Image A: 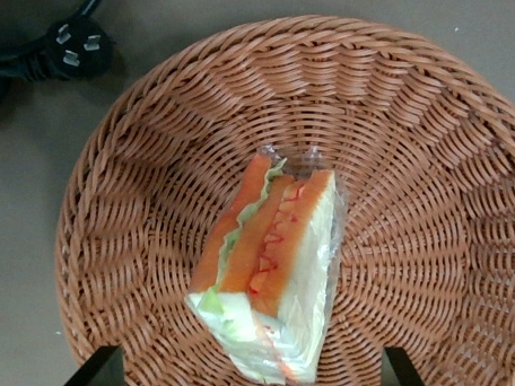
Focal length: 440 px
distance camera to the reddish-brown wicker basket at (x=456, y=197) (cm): 27.3
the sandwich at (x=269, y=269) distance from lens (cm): 18.0
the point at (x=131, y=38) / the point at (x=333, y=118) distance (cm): 14.0
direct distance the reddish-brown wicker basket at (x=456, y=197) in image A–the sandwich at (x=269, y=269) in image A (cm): 15.7
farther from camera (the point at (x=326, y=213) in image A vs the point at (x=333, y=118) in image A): point at (x=333, y=118) in image A
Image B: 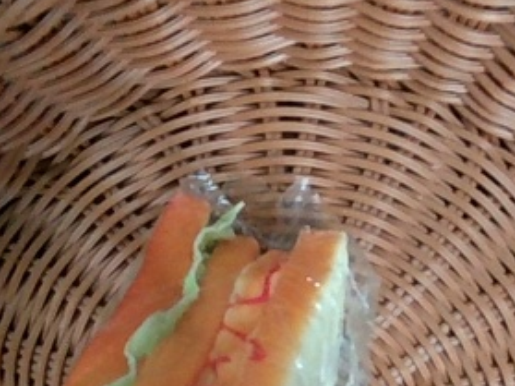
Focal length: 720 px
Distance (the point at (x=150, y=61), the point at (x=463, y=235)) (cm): 10.5
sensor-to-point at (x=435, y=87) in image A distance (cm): 23.7
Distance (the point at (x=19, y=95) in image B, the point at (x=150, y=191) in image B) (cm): 4.6
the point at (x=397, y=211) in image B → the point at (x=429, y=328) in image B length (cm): 3.7
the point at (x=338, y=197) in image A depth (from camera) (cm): 25.9
